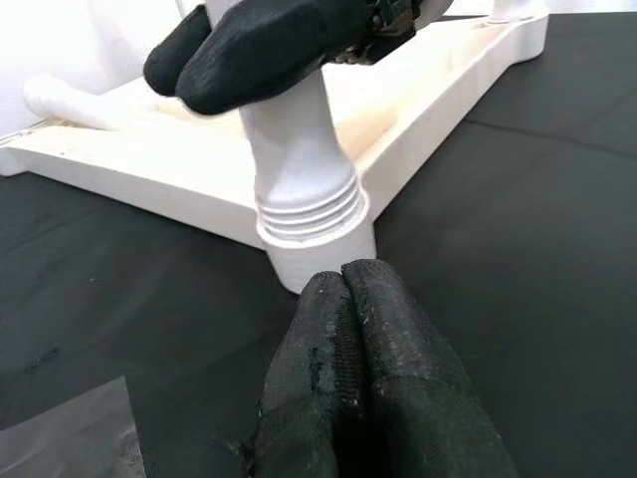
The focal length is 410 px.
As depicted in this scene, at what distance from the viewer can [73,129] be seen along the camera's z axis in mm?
402

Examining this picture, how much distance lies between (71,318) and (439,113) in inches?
9.29

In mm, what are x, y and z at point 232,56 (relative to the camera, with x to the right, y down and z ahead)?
(-20, -42, 92)

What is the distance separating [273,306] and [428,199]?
0.341ft

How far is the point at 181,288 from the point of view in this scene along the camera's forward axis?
0.20 metres

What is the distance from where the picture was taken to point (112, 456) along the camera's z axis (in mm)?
136

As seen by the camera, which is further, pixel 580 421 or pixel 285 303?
pixel 285 303

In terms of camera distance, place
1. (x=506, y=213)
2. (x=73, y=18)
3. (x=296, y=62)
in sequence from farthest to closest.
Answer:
1. (x=73, y=18)
2. (x=506, y=213)
3. (x=296, y=62)

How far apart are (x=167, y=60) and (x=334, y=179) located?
0.07m

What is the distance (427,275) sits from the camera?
0.18 meters

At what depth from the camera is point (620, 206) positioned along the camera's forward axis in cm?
19.1

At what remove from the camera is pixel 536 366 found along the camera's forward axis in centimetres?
13.4

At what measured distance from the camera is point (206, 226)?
0.723 ft

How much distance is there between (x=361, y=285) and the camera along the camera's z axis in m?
0.08

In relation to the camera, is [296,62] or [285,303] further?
[285,303]

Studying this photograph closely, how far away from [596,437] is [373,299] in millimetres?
90

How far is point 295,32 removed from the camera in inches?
3.77

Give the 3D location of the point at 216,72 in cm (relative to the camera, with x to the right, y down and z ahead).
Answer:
(-2.4, -3.8, 9.2)

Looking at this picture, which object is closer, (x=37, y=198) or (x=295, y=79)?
(x=295, y=79)

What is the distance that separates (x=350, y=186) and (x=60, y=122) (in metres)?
0.40

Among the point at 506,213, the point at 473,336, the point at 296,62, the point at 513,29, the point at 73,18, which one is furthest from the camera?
the point at 73,18

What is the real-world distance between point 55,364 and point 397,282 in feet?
0.57

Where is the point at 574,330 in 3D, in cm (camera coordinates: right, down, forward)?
(9.1, 3.2, 14.3)
